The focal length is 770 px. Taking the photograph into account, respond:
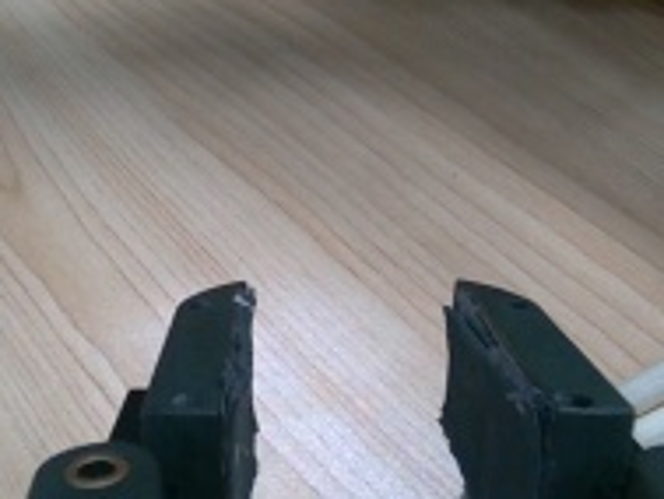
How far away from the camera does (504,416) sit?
0.082m

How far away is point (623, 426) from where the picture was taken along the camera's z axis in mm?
72

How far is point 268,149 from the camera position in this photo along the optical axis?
0.786ft

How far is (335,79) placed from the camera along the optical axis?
0.263 metres

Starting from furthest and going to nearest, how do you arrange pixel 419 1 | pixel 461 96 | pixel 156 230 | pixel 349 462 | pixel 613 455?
pixel 419 1, pixel 461 96, pixel 156 230, pixel 349 462, pixel 613 455

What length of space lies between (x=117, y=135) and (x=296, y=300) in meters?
0.087

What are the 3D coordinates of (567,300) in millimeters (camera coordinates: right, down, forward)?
(62, 14, 204)

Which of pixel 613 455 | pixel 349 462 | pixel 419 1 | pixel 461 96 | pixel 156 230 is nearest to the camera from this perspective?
pixel 613 455

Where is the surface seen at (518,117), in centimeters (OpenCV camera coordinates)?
(5.9, -4.2, 25.1)

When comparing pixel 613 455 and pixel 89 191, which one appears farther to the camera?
pixel 89 191

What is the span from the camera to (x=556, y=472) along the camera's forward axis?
73mm

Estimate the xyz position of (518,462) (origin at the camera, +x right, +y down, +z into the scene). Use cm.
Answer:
(1.9, 2.2, 7.9)

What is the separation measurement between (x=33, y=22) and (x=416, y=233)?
0.168m

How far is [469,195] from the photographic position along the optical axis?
0.228 metres

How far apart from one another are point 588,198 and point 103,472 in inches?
7.49

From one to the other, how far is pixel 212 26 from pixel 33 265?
0.388 feet

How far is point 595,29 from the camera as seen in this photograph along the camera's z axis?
282mm

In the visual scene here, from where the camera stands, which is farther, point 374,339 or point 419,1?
point 419,1

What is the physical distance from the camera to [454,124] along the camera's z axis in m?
0.249

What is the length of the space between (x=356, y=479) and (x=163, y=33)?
0.596 ft

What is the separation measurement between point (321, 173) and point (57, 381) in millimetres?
98

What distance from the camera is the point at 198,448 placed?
7.2cm

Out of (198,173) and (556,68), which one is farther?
(556,68)
